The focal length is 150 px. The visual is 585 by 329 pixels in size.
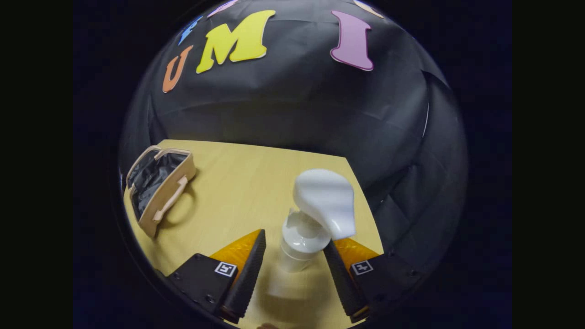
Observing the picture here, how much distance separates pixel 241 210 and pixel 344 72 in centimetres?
61.2

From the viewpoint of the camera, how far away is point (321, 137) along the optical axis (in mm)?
591

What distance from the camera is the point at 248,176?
399mm

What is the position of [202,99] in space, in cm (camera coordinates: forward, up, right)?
(48.3, 39.0, -38.6)

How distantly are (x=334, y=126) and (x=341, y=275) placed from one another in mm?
588

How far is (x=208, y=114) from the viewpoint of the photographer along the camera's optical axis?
0.53 m

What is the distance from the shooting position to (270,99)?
49.9 centimetres

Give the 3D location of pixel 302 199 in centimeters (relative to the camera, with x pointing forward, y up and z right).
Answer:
(9.0, -1.4, 0.7)

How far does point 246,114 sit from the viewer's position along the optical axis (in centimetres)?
54.1

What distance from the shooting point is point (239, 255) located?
0.300 ft

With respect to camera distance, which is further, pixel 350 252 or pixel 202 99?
pixel 202 99

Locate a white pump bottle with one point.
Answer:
[304,237]

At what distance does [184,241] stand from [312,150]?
1.934 ft

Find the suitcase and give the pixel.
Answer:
(160, 191)

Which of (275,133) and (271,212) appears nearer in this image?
(271,212)

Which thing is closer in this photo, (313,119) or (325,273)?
(325,273)

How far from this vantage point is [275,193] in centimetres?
35.8

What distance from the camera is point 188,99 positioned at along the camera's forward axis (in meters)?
0.46

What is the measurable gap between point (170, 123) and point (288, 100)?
0.58 meters
